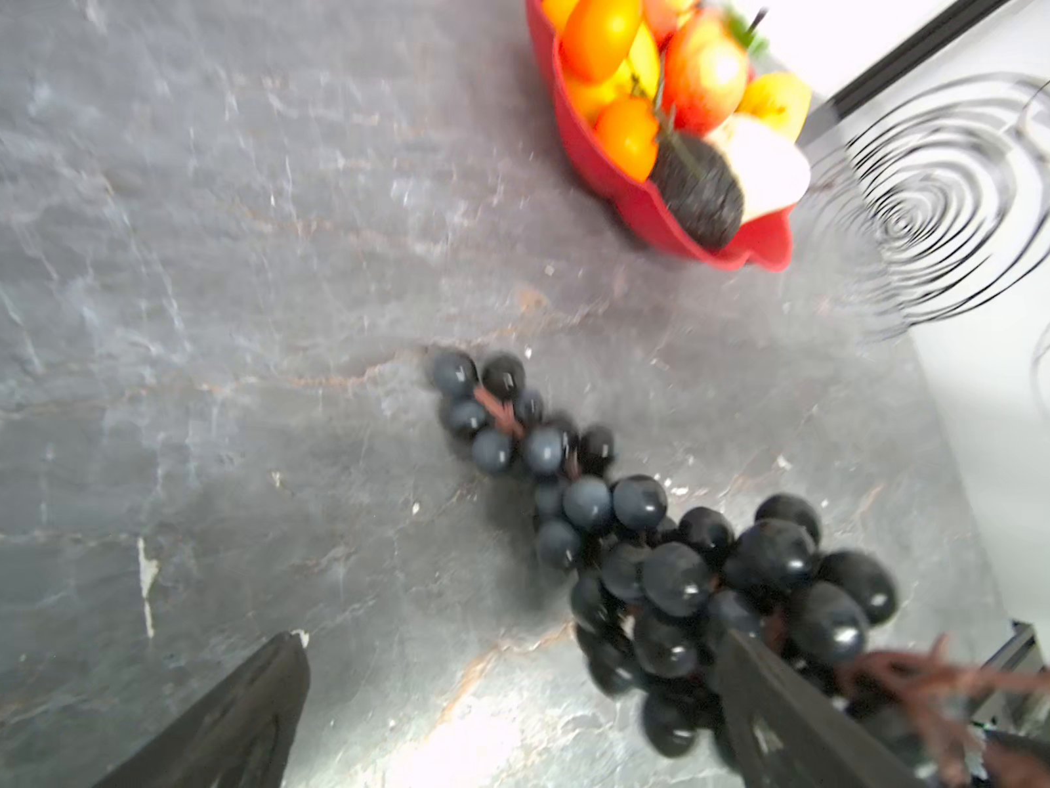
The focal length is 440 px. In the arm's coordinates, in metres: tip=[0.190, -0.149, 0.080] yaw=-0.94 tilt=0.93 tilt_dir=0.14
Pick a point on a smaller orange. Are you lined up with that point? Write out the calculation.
Smaller orange: pixel (625, 129)
Spot straight below the gripper: (391, 618)
Offset right in the image ≈ 0.089 m
Offset up in the image ≈ 0.216 m
Image right, in the arm's axes = (cos(yaw), sin(yaw)) = (cos(-0.94), sin(-0.94)) = (0.590, -0.808)
Image up, in the arm's axes = (-sin(yaw), cos(yaw)) = (0.808, 0.590)
Move = offset right × image right + offset up × image up = 0.089 × (0.590, -0.808) + 0.216 × (0.808, 0.590) = (0.227, 0.056) m
Goal = tip + move = (0.190, -0.149) + (0.227, 0.056) = (0.417, -0.093) m
Distance to move = √(0.227² + 0.056²) = 0.234 m
Lined up (within 0.02 m)? 0.234 ≥ 0.02, so no
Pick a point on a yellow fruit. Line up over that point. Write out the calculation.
Yellow fruit: pixel (590, 96)
Spot straight below the gripper: (391, 618)
Offset right in the image ≈ 0.074 m
Offset up in the image ≈ 0.236 m
Image right, in the arm's axes = (cos(yaw), sin(yaw)) = (cos(-0.94), sin(-0.94)) = (0.590, -0.808)
Image up, in the arm's axes = (-sin(yaw), cos(yaw)) = (0.808, 0.590)
Move = offset right × image right + offset up × image up = 0.074 × (0.590, -0.808) + 0.236 × (0.808, 0.590) = (0.234, 0.079) m
Goal = tip + move = (0.190, -0.149) + (0.234, 0.079) = (0.424, -0.070) m
Distance to move = √(0.234² + 0.079²) = 0.247 m
Lined up before moving (within 0.02 m)? 0.247 ≥ 0.02, so no
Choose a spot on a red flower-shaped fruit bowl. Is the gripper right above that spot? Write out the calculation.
Red flower-shaped fruit bowl: pixel (608, 178)
Spot straight below the gripper: (391, 618)
Offset right in the image ≈ 0.094 m
Offset up in the image ≈ 0.204 m
Image right, in the arm's axes = (cos(yaw), sin(yaw)) = (cos(-0.94), sin(-0.94)) = (0.590, -0.808)
Image up, in the arm's axes = (-sin(yaw), cos(yaw)) = (0.808, 0.590)
Move = offset right × image right + offset up × image up = 0.094 × (0.590, -0.808) + 0.204 × (0.808, 0.590) = (0.220, 0.044) m
Goal = tip + move = (0.190, -0.149) + (0.220, 0.044) = (0.410, -0.105) m
Distance to move = √(0.220² + 0.044²) = 0.224 m
Lined up (within 0.02 m)? 0.224 ≥ 0.02, so no
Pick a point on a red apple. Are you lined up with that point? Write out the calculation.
Red apple: pixel (709, 64)
Spot straight below the gripper: (391, 618)
Offset right in the image ≈ 0.138 m
Offset up in the image ≈ 0.267 m
Image right, in the arm's axes = (cos(yaw), sin(yaw)) = (cos(-0.94), sin(-0.94)) = (0.590, -0.808)
Image up, in the arm's axes = (-sin(yaw), cos(yaw)) = (0.808, 0.590)
Move = offset right × image right + offset up × image up = 0.138 × (0.590, -0.808) + 0.267 × (0.808, 0.590) = (0.297, 0.046) m
Goal = tip + move = (0.190, -0.149) + (0.297, 0.046) = (0.487, -0.103) m
Distance to move = √(0.297² + 0.046²) = 0.301 m
Lined up (within 0.02 m)? 0.301 ≥ 0.02, so no
